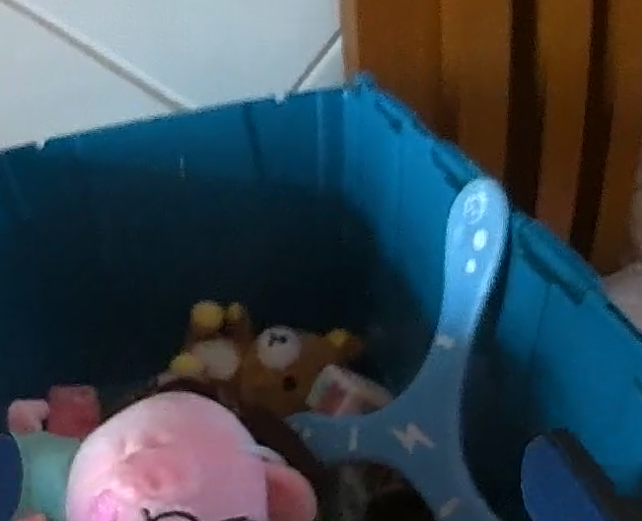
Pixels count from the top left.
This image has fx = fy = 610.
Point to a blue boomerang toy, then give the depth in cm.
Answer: column 444, row 370, 33.5 cm
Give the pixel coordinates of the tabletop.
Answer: No tabletop in this image.
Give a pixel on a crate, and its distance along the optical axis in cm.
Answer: column 128, row 230, 56.2 cm
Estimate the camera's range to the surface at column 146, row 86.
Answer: 74.9 cm.
